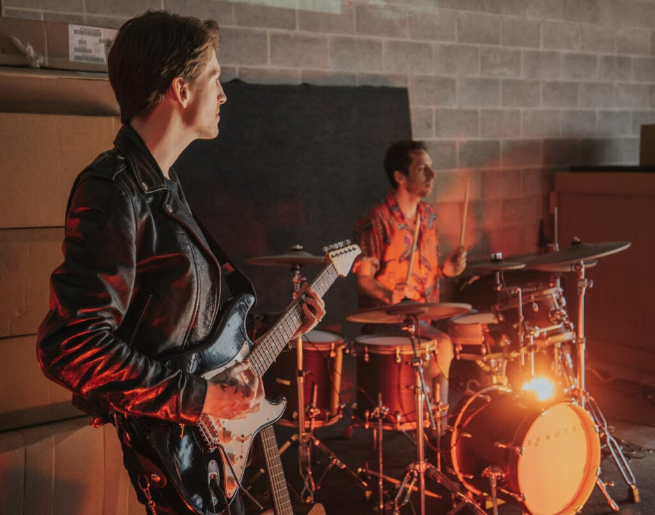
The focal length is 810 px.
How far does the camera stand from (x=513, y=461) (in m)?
3.02

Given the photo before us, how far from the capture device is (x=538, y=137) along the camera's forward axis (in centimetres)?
580

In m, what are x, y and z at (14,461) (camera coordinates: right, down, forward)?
(-0.91, 0.59, 2.35)

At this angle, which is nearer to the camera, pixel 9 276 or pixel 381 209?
pixel 9 276

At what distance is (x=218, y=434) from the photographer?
5.78 ft

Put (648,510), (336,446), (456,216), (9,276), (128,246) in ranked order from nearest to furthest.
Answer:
1. (128,246)
2. (9,276)
3. (648,510)
4. (336,446)
5. (456,216)

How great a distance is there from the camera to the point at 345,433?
4406 mm

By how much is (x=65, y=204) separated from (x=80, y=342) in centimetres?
114

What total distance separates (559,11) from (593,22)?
376 mm

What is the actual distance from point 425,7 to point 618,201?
73.6 inches

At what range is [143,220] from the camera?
1.62m

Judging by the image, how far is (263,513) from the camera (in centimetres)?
221

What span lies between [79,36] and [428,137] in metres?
2.99

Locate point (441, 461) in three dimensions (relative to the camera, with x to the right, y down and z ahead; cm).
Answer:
(49, 88, 352)

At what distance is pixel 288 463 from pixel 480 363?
107cm

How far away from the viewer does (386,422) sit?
11.8ft

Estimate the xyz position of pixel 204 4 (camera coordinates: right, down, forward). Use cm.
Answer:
(-64, -132, 423)

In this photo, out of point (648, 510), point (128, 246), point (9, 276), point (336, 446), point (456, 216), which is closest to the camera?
point (128, 246)

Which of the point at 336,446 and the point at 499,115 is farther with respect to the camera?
the point at 499,115

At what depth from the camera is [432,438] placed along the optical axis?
11.9 ft

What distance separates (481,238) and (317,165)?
57.2 inches

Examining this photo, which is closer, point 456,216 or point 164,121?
point 164,121

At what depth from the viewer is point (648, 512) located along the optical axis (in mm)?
3352
